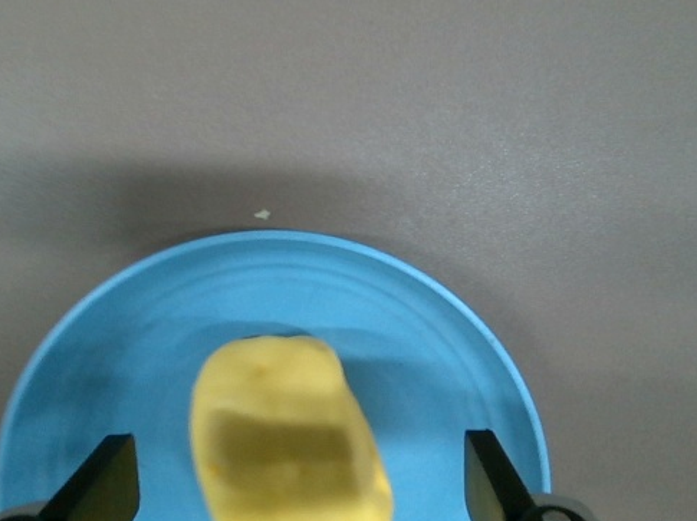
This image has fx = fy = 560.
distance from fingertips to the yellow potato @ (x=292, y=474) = 3.4 cm
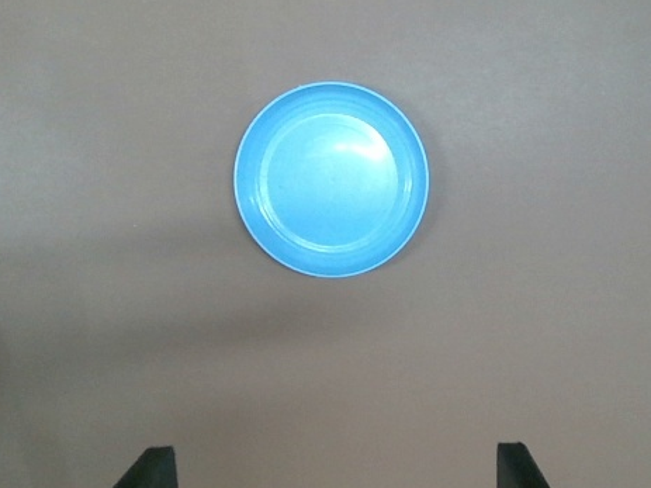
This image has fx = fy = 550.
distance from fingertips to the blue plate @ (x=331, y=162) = 43.3 cm
